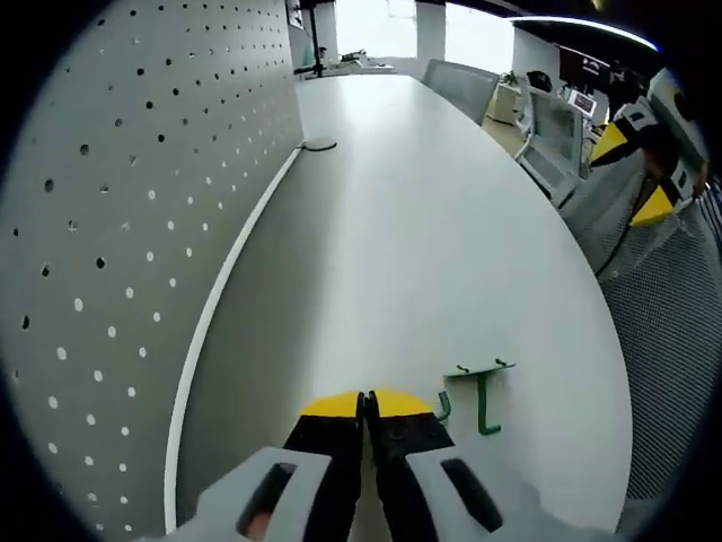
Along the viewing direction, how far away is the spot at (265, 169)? around 231mm
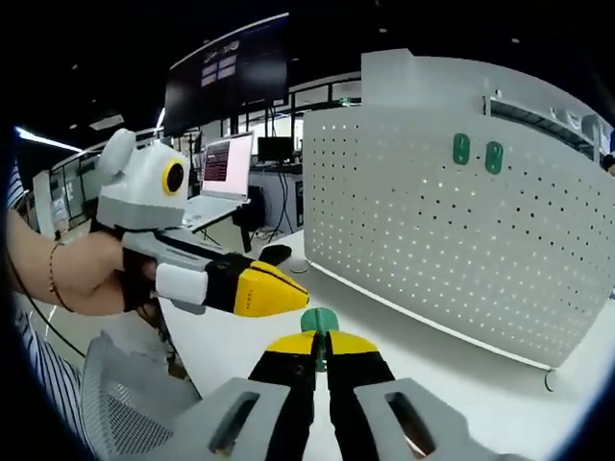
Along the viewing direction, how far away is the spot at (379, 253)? around 368mm
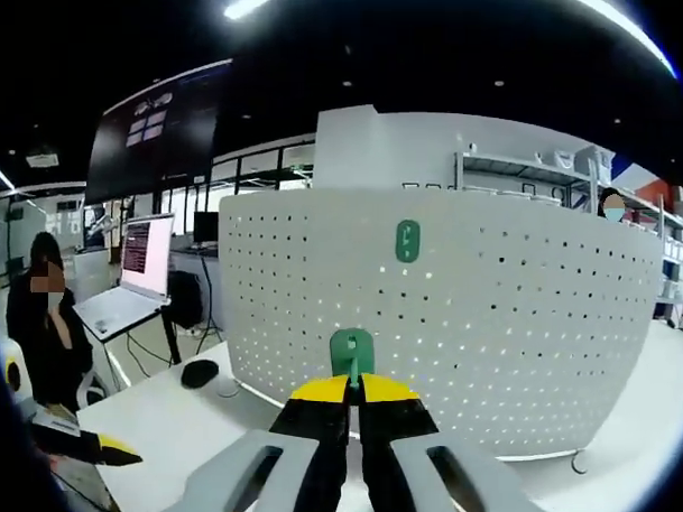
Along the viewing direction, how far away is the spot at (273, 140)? around 3701mm
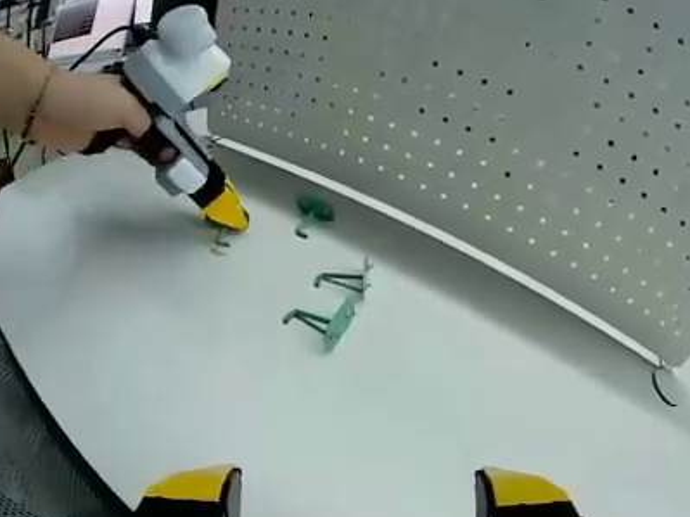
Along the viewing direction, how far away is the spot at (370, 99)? around 361mm
